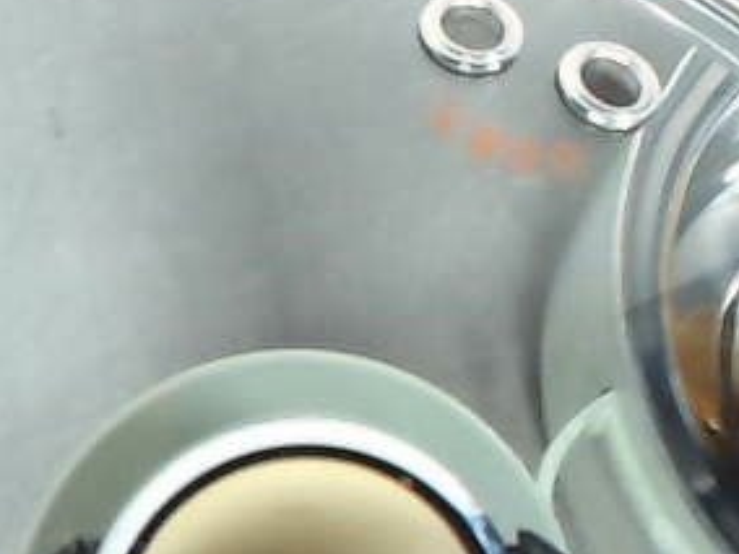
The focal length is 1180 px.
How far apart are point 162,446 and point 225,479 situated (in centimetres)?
1.3

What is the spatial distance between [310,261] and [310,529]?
37.0cm

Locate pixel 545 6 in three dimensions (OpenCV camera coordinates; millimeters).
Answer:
(75, -116, 518)

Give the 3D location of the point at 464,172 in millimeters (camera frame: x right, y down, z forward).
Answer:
(39, -43, 492)

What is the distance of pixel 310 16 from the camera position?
519 mm

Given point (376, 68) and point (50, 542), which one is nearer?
point (50, 542)

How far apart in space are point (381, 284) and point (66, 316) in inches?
5.05

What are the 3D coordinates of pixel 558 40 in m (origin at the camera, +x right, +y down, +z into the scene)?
(0.079, -0.100, 0.512)

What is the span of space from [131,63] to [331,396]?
1.360ft

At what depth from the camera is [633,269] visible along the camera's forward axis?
1.091 feet

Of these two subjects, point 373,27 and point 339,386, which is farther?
point 373,27

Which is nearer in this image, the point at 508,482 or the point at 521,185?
the point at 508,482

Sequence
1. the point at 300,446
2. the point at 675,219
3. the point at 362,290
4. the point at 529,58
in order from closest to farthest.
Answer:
1. the point at 300,446
2. the point at 675,219
3. the point at 362,290
4. the point at 529,58

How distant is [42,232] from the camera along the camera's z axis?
48.6 centimetres

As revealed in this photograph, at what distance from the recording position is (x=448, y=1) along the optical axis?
0.519 m

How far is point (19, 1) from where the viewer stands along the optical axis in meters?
0.525

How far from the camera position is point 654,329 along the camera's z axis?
327 mm

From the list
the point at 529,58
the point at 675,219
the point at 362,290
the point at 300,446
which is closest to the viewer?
the point at 300,446

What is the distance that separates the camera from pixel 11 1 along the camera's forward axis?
0.525m

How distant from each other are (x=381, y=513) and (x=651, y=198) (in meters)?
0.247

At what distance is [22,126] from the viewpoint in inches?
19.83

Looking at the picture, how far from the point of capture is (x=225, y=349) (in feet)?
1.533

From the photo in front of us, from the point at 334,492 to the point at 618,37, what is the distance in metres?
0.429
